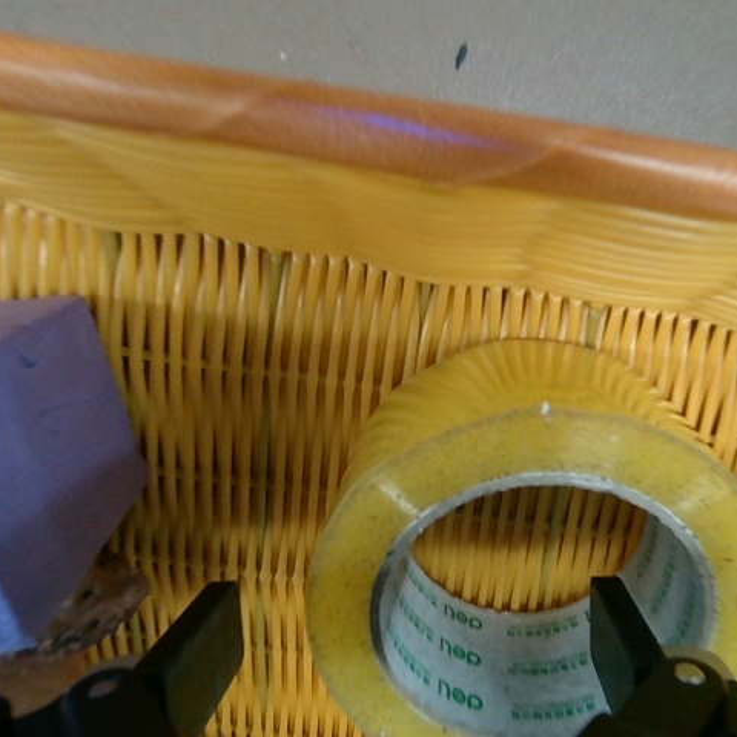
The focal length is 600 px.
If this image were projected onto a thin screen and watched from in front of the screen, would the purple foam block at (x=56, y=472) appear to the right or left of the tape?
Left
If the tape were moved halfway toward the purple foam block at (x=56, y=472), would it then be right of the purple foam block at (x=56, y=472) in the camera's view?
Yes
